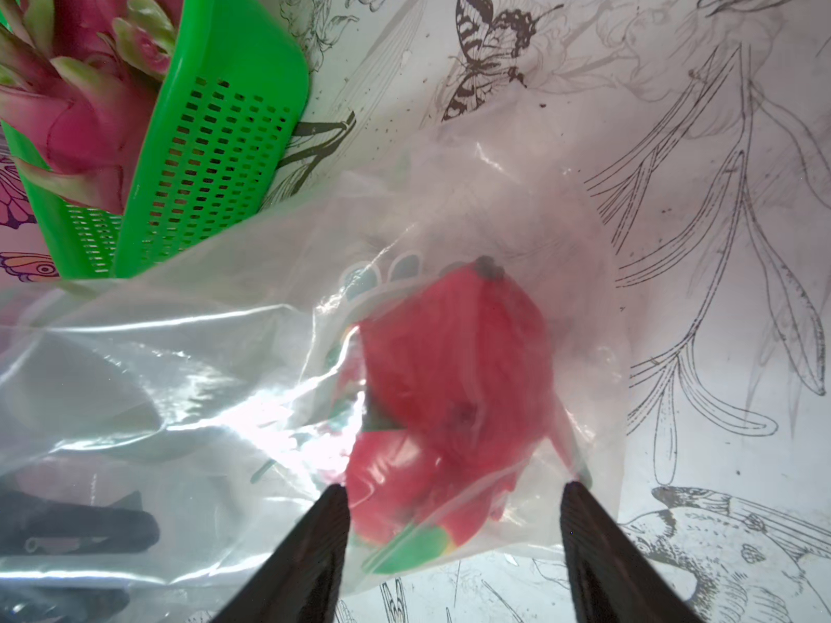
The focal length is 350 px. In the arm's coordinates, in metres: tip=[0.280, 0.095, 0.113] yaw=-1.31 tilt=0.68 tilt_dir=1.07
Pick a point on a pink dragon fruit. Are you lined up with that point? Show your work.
Pink dragon fruit: pixel (103, 105)
Where the gripper would land if it went straight down: (555, 406)
Gap right in the image ≈ -0.285 m
Gap up in the image ≈ 0.176 m
Image right, in the arm's axes = (cos(yaw), sin(yaw)) = (cos(-1.31), sin(-1.31)) = (0.258, -0.966)
Image up, in the arm's axes = (-sin(yaw), cos(yaw)) = (0.966, 0.258)
Move = gap right · image right + gap up · image up = -0.285 · (0.258, -0.966) + 0.176 · (0.966, 0.258) = (0.096, 0.321) m
New position = tip + move = (0.280, 0.095) + (0.096, 0.321) = (0.376, 0.416) m
Length of the move = √(0.096² + 0.321²) = 0.335 m
Lined up (within 0.02 m)? 0.335 ≥ 0.02, so no
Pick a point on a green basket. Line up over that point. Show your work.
Green basket: pixel (235, 92)
Where the gripper would land if it went straight down: (555, 406)
Gap right in the image ≈ -0.178 m
Gap up in the image ≈ 0.171 m
Image right, in the arm's axes = (cos(yaw), sin(yaw)) = (cos(-1.31), sin(-1.31)) = (0.258, -0.966)
Image up, in the arm's axes = (-sin(yaw), cos(yaw)) = (0.966, 0.258)
Move = gap right · image right + gap up · image up = -0.178 · (0.258, -0.966) + 0.171 · (0.966, 0.258) = (0.119, 0.216) m
New position = tip + move = (0.280, 0.095) + (0.119, 0.216) = (0.399, 0.311) m
Length of the move = √(0.119² + 0.216²) = 0.247 m
Lined up before the move (within 0.02 m)? 0.247 ≥ 0.02, so no
